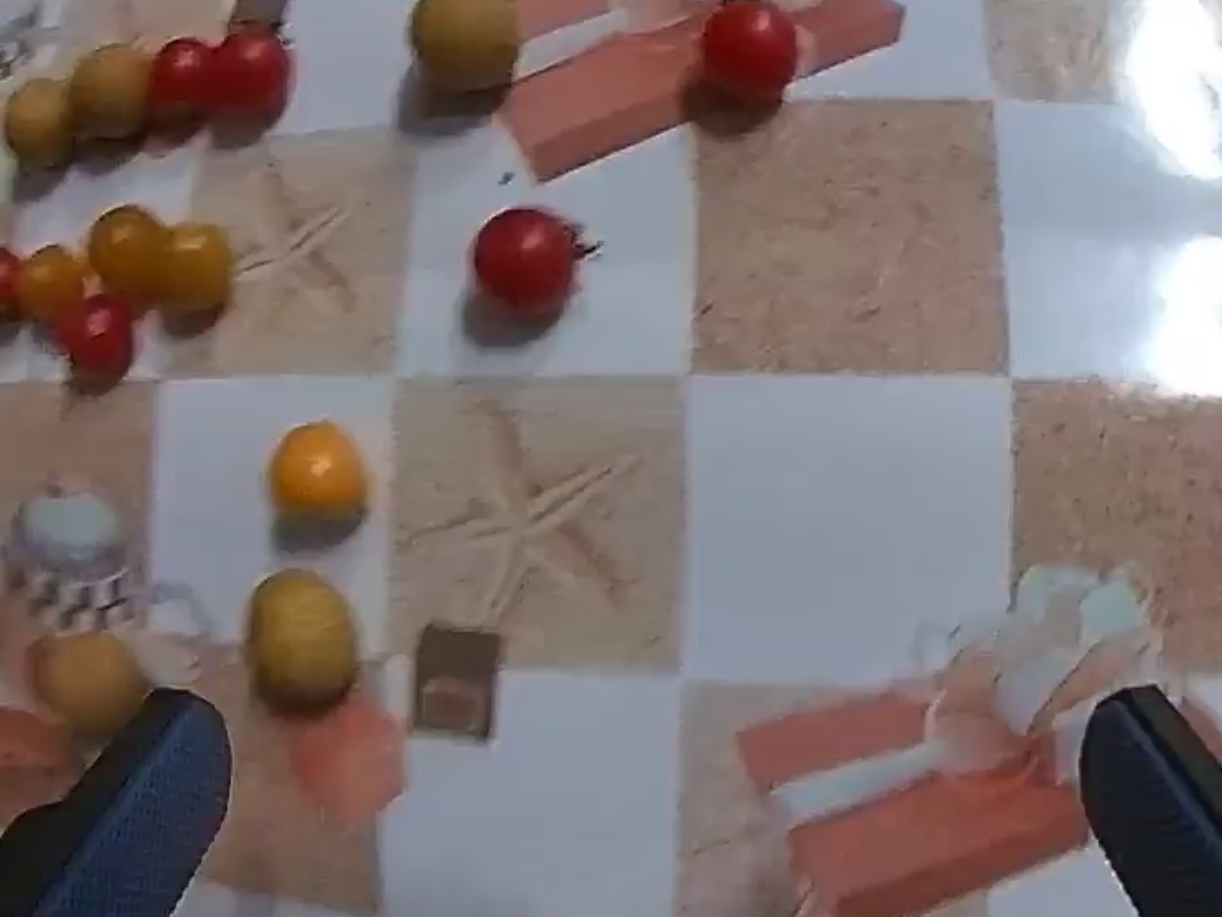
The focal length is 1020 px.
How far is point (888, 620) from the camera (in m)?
0.199
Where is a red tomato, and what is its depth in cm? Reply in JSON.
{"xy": [754, 55], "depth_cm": 20.5}
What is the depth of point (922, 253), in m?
0.209
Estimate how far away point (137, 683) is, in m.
0.218
